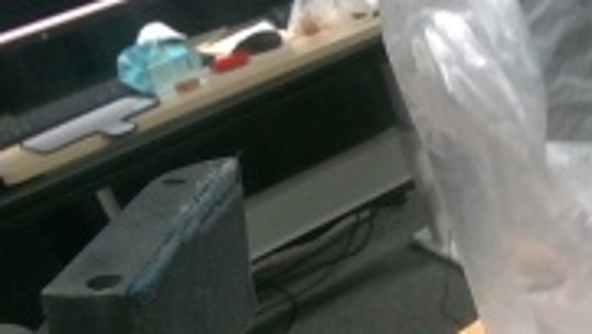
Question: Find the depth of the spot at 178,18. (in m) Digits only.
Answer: 1.63

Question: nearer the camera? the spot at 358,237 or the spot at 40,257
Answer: spot at 40,257

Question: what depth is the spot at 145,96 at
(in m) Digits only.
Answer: 1.31

